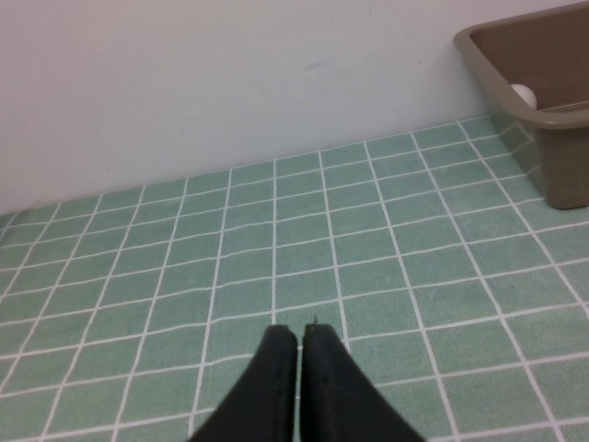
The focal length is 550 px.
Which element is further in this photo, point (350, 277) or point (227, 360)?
point (350, 277)

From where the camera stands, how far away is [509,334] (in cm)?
33.1

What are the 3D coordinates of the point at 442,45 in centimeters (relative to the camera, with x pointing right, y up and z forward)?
(14.3, 17.0, 54.4)

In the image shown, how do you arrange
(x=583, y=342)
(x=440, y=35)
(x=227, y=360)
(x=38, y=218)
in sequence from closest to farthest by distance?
(x=583, y=342) → (x=227, y=360) → (x=440, y=35) → (x=38, y=218)

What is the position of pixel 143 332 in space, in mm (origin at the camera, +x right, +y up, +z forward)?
(-109, -80, 396)

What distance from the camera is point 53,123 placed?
1.860ft

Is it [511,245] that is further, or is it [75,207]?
[75,207]

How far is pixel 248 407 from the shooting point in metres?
0.082

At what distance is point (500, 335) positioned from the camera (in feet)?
1.086

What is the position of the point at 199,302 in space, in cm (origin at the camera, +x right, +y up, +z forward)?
(-7.1, -6.1, 41.2)

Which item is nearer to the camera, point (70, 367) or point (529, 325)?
point (529, 325)

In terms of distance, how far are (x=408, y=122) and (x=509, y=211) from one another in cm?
18.6

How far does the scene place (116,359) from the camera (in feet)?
1.239

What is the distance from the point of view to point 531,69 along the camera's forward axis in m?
0.534

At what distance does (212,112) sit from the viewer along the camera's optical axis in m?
0.569

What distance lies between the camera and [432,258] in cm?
40.3

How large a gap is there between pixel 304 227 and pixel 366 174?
96 millimetres

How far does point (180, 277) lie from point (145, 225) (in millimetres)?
104

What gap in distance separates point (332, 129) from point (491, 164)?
0.549ft

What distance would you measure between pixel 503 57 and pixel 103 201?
1.395 feet

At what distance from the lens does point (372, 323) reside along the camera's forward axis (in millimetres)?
360

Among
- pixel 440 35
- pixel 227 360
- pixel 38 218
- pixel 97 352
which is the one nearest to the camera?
pixel 227 360

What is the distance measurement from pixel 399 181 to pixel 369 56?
134 mm
